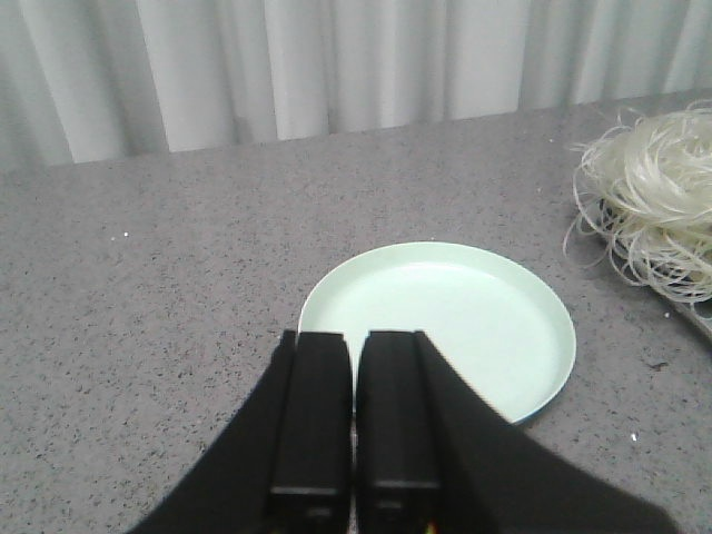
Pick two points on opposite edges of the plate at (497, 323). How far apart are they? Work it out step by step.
Real size ~ 18.2 cm
Edge pixels: (315, 286), (574, 356)
Size in the image = sqrt((574 - 315)**2 + (356 - 286)**2) = 268 px
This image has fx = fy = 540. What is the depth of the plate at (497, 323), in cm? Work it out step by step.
Distance from the camera = focal length * real size / size in the image = 540 * 18.2 / 268 = 36.7 cm
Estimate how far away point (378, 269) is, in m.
0.439
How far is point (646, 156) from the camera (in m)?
0.381
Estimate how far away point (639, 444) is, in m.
0.308
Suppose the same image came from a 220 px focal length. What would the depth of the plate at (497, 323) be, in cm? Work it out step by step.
Distance from the camera = focal length * real size / size in the image = 220 * 18.2 / 268 = 14.9 cm
